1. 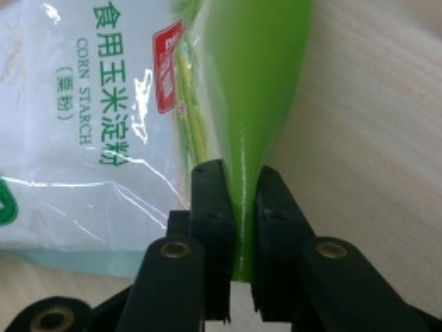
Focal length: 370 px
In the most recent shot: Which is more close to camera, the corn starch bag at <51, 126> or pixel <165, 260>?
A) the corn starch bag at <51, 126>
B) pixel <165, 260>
B
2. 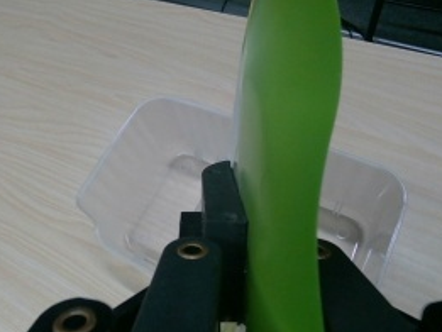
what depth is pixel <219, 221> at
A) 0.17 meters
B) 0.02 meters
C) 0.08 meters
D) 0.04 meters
C
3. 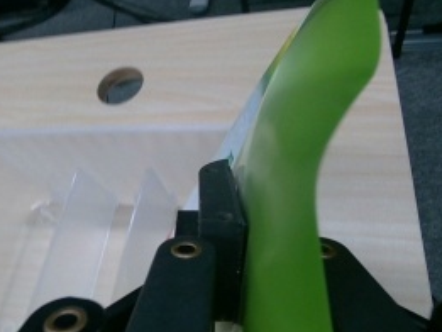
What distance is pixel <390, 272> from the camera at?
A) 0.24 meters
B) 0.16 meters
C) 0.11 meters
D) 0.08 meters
A
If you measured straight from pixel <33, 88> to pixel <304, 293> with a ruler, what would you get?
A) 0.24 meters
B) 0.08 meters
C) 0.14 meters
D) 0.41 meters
D
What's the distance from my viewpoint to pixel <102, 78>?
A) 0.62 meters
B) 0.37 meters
B
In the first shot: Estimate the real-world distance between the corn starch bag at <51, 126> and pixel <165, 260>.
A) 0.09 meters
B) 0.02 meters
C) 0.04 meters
A
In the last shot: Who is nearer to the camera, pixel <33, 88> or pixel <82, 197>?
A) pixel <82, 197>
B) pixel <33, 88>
A
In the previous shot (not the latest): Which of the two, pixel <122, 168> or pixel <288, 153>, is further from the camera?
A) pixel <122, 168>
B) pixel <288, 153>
A
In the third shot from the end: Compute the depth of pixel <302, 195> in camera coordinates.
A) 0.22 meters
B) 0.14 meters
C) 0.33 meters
B
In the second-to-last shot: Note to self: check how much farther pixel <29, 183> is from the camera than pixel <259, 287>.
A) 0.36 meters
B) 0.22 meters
A
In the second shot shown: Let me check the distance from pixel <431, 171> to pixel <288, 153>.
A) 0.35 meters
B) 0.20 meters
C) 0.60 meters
A
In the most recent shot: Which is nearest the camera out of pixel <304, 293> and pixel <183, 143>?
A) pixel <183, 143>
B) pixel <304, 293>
B
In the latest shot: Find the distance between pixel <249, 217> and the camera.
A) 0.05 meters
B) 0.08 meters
B
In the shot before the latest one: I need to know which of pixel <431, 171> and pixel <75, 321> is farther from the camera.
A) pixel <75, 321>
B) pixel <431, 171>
B
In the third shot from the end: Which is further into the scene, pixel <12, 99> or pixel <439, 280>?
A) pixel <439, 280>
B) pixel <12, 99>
B
